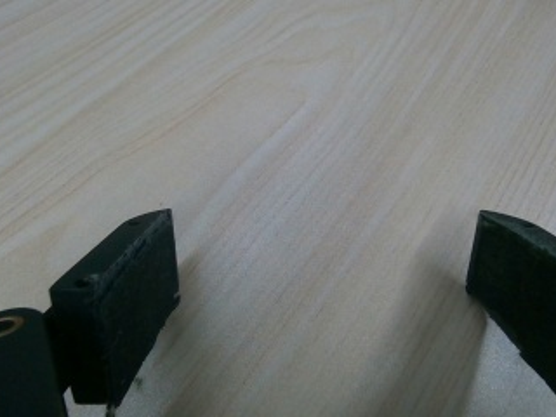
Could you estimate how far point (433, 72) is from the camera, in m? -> About 0.140 meters
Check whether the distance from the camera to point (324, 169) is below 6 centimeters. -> No
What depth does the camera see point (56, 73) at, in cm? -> About 14.3 centimeters
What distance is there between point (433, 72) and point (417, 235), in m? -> About 0.070 meters
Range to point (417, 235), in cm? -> About 10.8 centimeters
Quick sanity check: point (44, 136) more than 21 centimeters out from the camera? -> No
